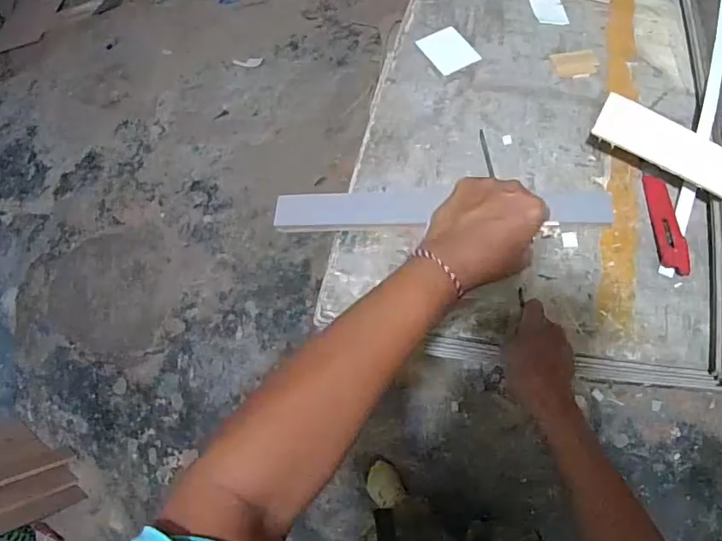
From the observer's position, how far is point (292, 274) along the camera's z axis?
4.889ft

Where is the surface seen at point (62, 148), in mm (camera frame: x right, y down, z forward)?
(-1265, -484, 1897)

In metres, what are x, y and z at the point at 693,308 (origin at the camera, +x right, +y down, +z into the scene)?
(0.363, 0.044, 0.495)

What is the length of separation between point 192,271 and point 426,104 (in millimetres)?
1107

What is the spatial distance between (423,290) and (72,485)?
1.55 m

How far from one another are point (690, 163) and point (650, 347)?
0.707 ft

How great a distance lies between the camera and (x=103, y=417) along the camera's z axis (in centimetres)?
142.9

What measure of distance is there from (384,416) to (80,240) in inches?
48.56

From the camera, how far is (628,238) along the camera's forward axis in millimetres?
541

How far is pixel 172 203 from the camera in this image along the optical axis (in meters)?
1.68

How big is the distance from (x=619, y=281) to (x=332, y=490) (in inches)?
37.58

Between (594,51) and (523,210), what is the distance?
0.45 m

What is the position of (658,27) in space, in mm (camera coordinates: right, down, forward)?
(435, -376, 643)

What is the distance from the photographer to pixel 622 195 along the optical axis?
0.56 metres

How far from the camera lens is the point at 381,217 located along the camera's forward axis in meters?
0.61

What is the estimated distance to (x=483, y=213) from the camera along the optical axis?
0.36m

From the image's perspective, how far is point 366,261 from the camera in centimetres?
59.1

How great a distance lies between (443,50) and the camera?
0.66 metres
